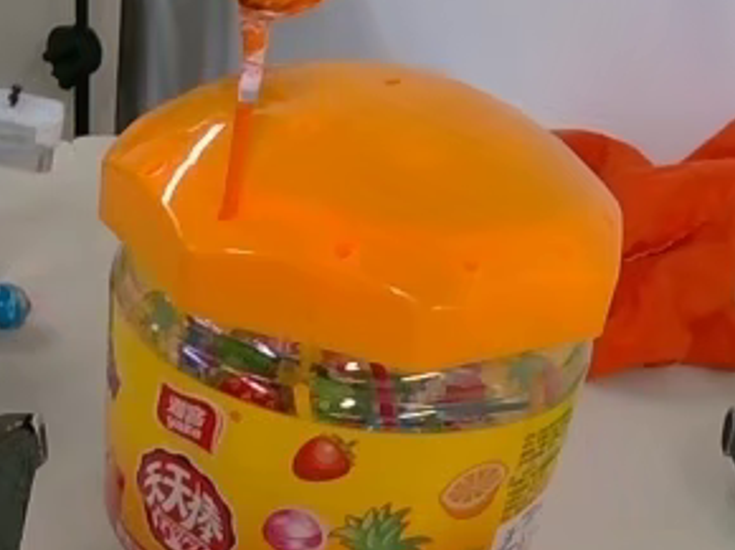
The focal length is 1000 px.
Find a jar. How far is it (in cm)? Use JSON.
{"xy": [340, 409], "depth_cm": 25.3}
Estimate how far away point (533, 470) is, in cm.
29.1
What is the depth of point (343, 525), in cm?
27.2
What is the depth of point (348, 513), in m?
0.27
